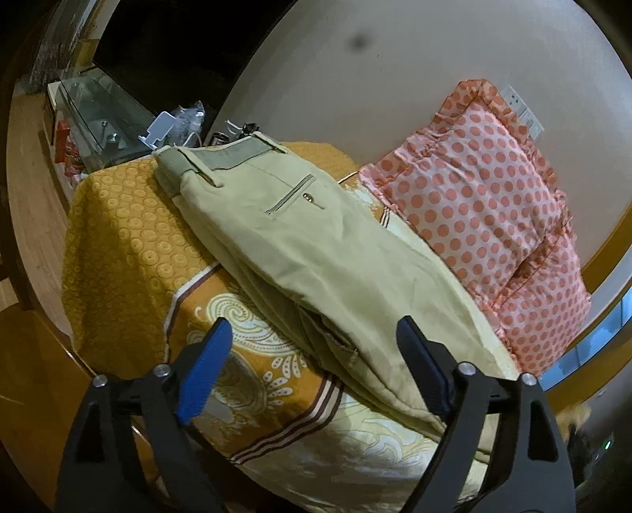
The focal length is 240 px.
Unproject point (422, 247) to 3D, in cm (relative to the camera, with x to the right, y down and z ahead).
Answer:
(22.3, -2.4, 47.2)

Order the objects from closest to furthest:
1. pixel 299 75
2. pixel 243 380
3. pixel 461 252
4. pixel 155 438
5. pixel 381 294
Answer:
pixel 155 438 < pixel 243 380 < pixel 381 294 < pixel 461 252 < pixel 299 75

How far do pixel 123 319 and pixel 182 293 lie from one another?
6.8 centimetres

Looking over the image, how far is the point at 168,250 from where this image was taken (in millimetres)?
127

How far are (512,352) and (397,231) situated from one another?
556 millimetres

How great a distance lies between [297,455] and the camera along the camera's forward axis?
128mm

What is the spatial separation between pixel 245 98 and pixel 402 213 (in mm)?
610

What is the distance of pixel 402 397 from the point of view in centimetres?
13.7

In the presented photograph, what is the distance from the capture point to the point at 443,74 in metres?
0.439

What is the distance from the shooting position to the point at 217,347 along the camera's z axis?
0.090m

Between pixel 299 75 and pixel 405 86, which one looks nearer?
pixel 405 86

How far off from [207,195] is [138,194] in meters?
0.054

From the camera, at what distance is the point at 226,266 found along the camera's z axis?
0.143 metres

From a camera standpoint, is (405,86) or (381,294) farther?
(405,86)

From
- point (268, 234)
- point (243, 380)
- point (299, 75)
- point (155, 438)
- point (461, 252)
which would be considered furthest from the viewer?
point (299, 75)

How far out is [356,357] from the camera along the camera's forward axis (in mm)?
130

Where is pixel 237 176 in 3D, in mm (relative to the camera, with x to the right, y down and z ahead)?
(-67, -71, 193)

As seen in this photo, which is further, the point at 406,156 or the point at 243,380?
the point at 406,156

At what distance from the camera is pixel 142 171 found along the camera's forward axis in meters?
0.146

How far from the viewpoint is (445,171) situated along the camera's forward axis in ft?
1.506

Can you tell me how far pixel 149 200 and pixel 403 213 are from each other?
19.45 inches

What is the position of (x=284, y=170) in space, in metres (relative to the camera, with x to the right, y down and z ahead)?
(-0.031, -0.092, 0.238)

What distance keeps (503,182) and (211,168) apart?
60.4 cm
